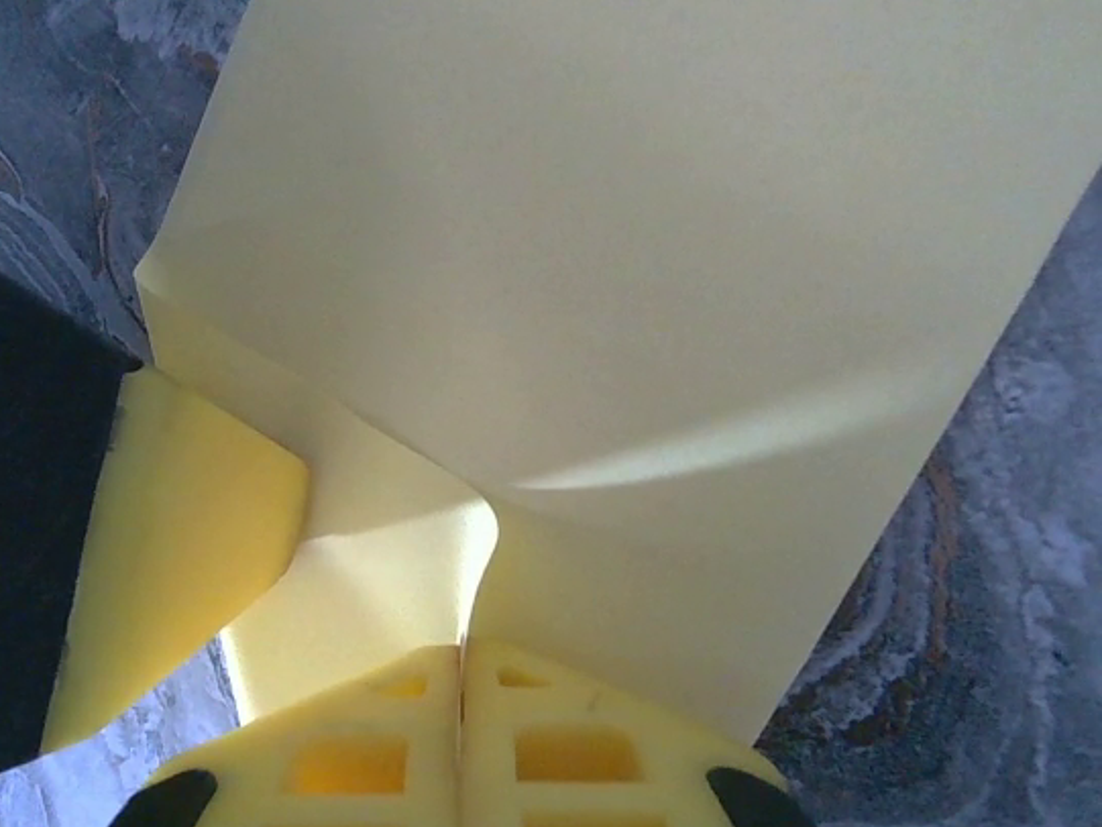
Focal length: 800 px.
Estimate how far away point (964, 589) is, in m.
0.077
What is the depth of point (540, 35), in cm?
9.3
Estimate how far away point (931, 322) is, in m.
0.077
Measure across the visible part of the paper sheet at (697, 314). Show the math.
Actual size ≈ 10.5 cm
Endpoints: (147, 314), (1009, 314)
Size in the image = 1009 − 147 = 862 px
